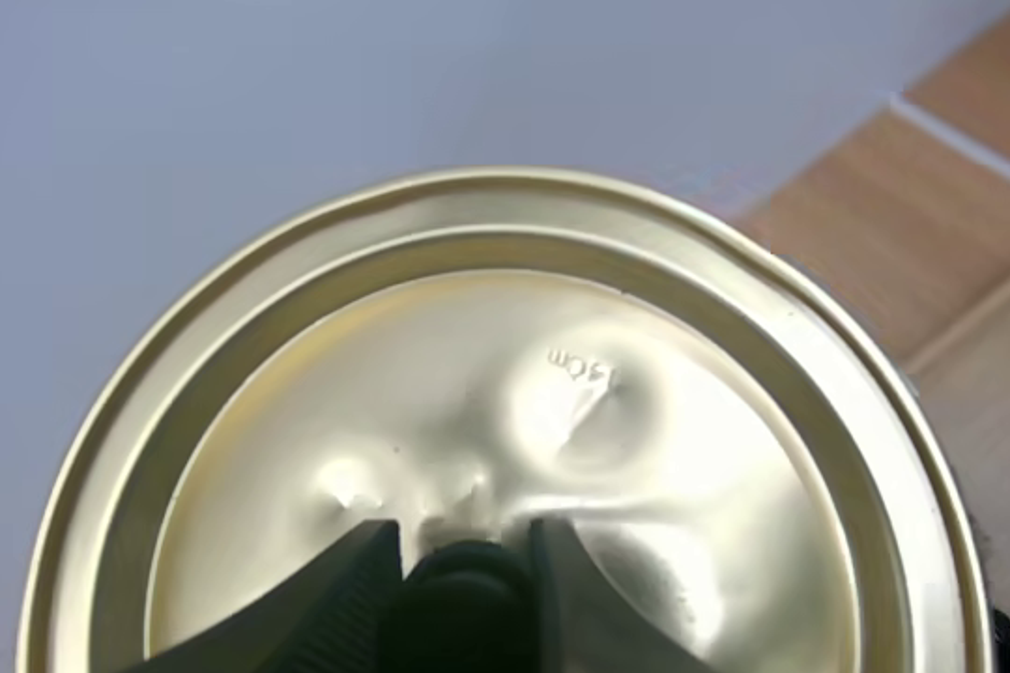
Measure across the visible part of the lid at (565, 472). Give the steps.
True span: about 17.0 cm
Endpoints: (92, 410), (965, 526)
Span in pixels = sqrt((965 - 92)^2 + (526 - 410)^2) = 881 px
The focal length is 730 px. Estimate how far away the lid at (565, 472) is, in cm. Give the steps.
Depth = focal length * true span / span in pixels = 730 * 17.0 / 881 = 14.1 cm
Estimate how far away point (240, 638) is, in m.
0.08
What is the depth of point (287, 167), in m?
0.26
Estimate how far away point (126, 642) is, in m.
0.14
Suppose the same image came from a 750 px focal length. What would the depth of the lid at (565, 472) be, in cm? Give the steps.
Depth = focal length * true span / span in pixels = 750 * 17.0 / 881 = 14.5 cm
